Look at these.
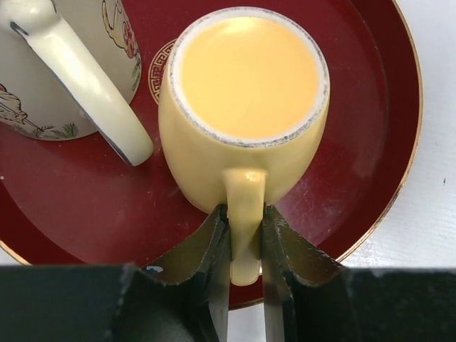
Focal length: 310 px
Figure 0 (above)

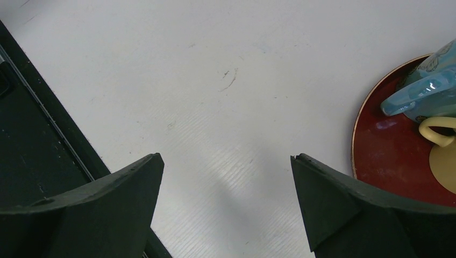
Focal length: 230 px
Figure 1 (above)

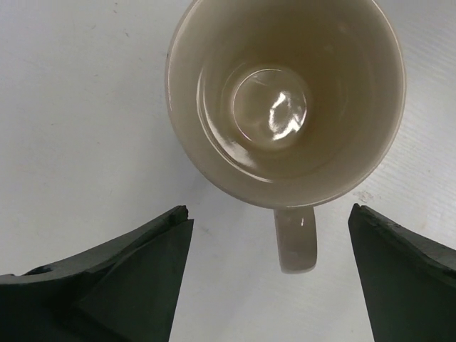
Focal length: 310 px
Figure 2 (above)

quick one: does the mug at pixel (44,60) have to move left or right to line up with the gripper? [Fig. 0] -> right
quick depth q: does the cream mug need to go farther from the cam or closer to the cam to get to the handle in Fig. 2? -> closer
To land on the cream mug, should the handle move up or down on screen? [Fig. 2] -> up
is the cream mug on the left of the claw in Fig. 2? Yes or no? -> No
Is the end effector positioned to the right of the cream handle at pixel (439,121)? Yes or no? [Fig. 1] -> No
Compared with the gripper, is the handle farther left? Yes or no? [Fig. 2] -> No
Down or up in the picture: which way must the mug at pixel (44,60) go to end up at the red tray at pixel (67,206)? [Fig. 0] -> down
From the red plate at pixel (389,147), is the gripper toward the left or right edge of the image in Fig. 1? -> left
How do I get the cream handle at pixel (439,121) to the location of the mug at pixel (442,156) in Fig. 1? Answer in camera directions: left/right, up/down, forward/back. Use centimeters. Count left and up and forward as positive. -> -2, -4, +2
